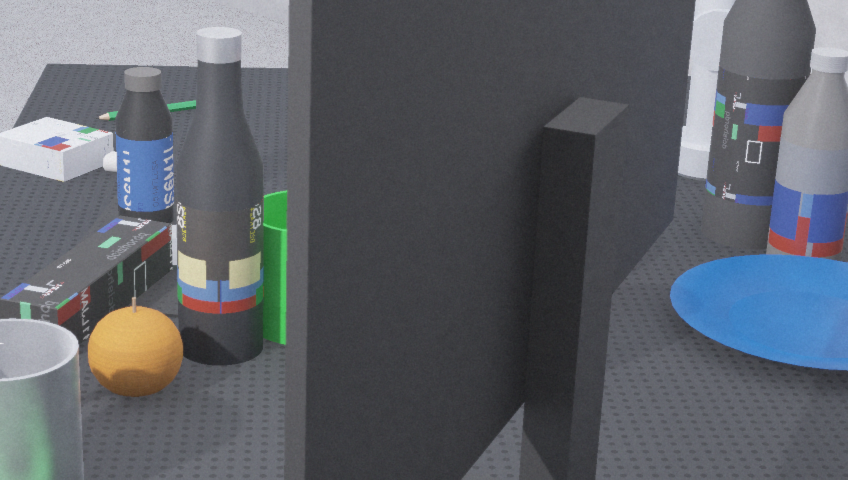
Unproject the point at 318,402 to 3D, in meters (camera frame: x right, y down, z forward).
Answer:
(-0.037, 0.057, 0.565)

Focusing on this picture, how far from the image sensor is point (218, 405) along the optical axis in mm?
1080

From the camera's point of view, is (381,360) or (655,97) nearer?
(381,360)

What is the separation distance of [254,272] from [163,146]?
0.265 metres

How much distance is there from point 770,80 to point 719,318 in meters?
0.224

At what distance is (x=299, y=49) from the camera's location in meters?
0.511

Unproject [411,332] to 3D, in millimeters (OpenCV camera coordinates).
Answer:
(-5, 36, 639)

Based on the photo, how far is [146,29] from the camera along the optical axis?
519.4 centimetres

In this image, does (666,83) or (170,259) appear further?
(170,259)

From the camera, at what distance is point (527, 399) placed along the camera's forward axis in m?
0.801

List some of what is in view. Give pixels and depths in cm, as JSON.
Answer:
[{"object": "bottle", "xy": [144, 149], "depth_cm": 134.1}]

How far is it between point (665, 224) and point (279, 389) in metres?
0.284

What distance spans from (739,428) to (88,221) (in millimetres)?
598

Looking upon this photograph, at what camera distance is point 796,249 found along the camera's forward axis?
1.333 meters

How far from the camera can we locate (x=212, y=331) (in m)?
1.126

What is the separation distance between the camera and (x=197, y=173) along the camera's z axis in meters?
1.087

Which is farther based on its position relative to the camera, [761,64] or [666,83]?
[761,64]

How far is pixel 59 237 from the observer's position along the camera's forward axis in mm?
1346
